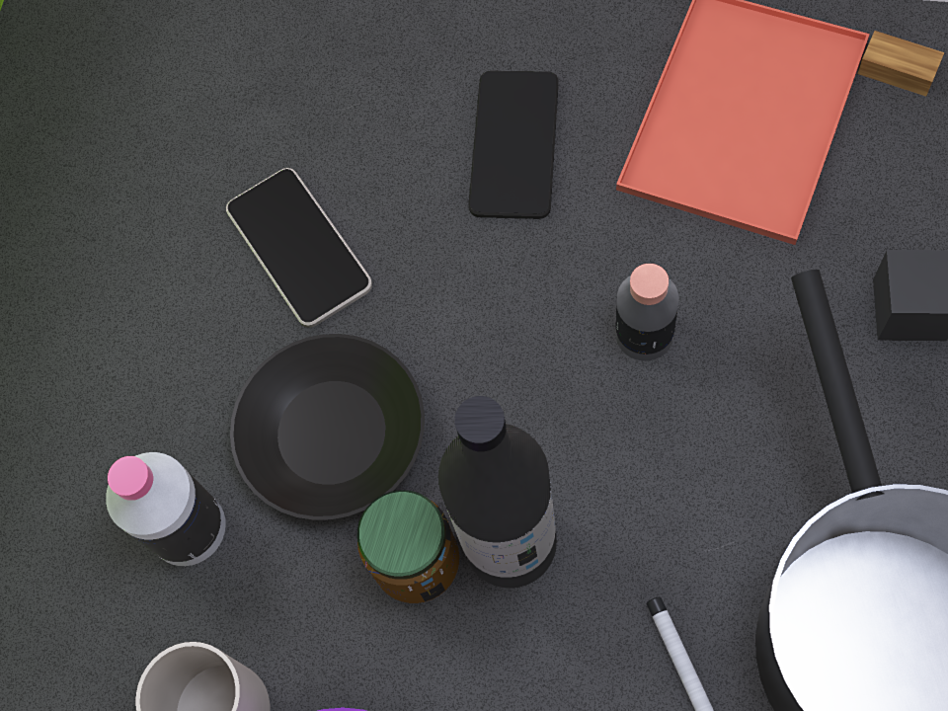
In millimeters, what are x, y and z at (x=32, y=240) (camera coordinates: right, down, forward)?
(-410, -107, 1199)

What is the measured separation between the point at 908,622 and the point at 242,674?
0.510 metres

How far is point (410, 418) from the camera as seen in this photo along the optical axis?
3.548ft

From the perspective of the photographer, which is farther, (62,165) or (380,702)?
(62,165)

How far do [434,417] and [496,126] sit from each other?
0.935ft

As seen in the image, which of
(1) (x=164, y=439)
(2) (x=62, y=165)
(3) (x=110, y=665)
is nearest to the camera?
(3) (x=110, y=665)

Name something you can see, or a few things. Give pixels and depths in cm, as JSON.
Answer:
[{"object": "plate", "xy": [327, 426], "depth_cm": 109.9}, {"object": "phone", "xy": [513, 145], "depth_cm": 118.3}]

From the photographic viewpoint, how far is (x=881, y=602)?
1.004m

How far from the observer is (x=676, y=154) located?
117.1cm

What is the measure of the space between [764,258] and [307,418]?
420 millimetres

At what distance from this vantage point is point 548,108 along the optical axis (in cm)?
119.5

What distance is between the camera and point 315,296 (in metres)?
1.142

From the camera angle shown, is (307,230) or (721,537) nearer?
(721,537)

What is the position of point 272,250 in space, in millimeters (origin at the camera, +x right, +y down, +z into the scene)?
(-182, -95, 1164)

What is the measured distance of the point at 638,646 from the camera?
1.011 metres

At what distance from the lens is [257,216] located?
1.178 meters

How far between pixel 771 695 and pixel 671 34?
0.617 metres

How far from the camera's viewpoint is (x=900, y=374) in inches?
42.38
